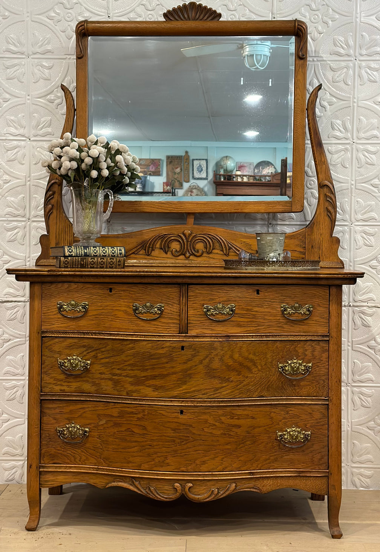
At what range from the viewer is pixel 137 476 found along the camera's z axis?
1735 millimetres

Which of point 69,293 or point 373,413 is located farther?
point 373,413

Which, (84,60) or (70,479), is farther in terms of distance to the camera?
(84,60)

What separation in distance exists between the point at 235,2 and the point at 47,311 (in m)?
1.72

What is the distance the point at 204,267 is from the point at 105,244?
1.65 ft

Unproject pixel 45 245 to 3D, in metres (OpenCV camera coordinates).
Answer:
(-0.68, -0.14, 2.17)

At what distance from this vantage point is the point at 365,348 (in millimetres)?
2315

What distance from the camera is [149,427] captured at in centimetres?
172

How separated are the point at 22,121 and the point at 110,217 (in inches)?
25.7

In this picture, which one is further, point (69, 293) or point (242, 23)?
point (242, 23)

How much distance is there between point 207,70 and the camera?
2.18 m

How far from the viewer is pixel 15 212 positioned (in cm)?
233

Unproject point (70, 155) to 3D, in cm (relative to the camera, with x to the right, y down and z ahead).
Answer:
(-49, -50, 190)

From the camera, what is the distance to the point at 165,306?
1724 millimetres

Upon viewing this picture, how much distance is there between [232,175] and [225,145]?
145 millimetres

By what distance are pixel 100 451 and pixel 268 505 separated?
871mm

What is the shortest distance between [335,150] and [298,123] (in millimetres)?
252

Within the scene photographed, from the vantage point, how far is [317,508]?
6.89 feet

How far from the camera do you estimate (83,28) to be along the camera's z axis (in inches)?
85.2

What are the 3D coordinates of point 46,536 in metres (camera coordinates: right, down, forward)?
(-0.57, 1.03, 1.82)

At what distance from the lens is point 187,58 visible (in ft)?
7.16
